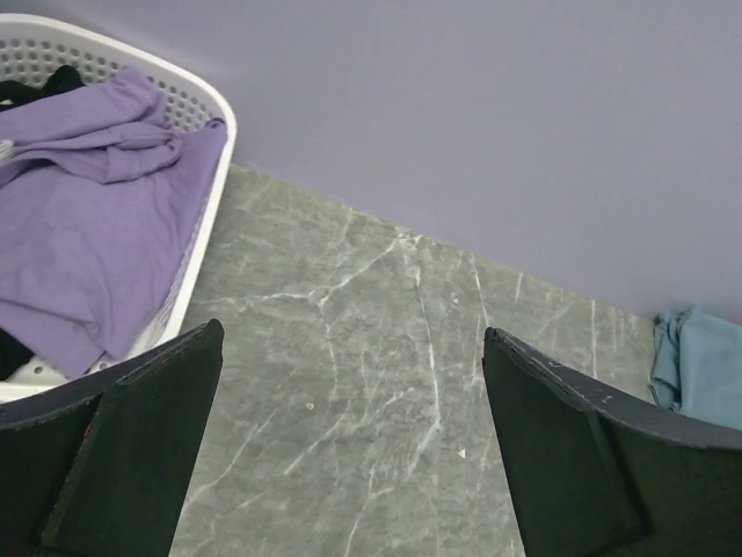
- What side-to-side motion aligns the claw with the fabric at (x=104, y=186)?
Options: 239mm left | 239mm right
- 239mm left
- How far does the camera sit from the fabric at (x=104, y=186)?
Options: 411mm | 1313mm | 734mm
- 411mm
